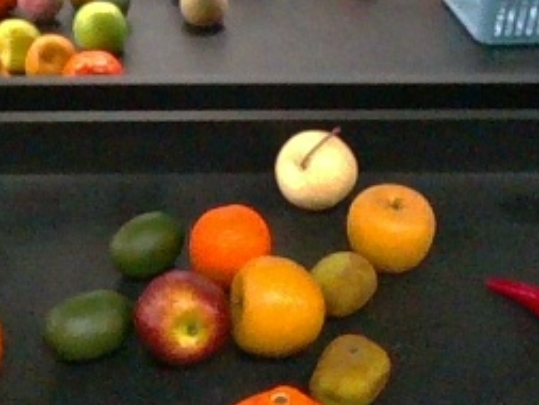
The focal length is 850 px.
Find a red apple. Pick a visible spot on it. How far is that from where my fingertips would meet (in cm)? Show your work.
Where the fingertips would meet: at (288, 391), depth ≈ 10.0 cm
Red apple: at (182, 316), depth ≈ 68.7 cm
Forward = object depth - fingertip depth = 68.7 - 10.0 = 58.7 cm
Right of the fingertips ≈ -4.0 cm
Down from the fingertips ≈ 7.1 cm
Straight-line distance = sqrt(forward^2 + right^2 + down^2) = sqrt(58.7^2 + (-4.0)^2 + 7.1^2) = 59.3 cm
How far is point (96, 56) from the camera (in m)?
1.147
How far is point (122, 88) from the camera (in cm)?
106.1
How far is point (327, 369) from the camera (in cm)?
66.8
